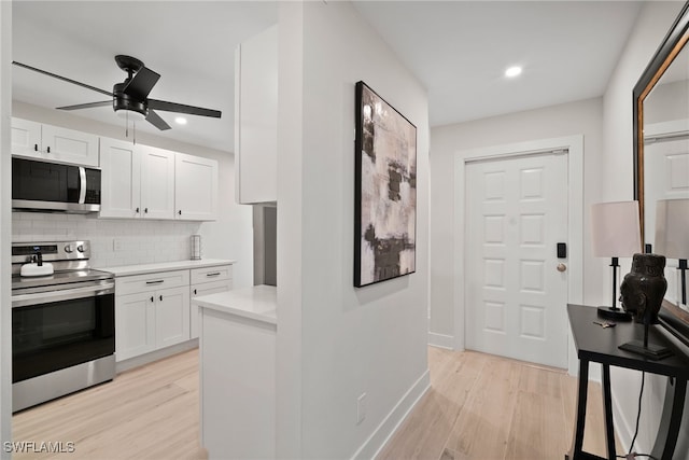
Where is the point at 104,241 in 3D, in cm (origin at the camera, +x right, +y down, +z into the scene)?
(-248, 12, 342)

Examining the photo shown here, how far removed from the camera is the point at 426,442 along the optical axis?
6.50 ft

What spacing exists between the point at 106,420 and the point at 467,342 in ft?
10.3

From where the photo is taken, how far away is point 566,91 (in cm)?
269

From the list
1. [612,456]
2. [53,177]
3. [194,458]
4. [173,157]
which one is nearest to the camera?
[612,456]

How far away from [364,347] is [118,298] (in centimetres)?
242

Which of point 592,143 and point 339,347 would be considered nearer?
point 339,347

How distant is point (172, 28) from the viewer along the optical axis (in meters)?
1.93

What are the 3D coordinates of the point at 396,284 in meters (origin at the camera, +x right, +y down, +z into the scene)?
(0.34, 0.36, 2.16)

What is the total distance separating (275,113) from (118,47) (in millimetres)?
1438

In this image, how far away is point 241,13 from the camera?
1780 mm

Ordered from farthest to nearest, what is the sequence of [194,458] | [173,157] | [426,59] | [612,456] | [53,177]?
[173,157] → [53,177] → [426,59] → [194,458] → [612,456]

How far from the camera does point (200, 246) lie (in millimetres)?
4344

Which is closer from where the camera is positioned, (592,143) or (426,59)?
(426,59)

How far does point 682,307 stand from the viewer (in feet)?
3.99

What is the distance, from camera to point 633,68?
1877mm

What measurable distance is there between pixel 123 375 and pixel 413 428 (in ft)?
8.43

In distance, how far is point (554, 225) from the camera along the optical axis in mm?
3020

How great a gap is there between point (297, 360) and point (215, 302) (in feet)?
1.87

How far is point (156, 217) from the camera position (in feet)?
11.8

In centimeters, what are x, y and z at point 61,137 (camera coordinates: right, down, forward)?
(-246, -81, 287)

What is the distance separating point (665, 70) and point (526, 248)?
2016 millimetres
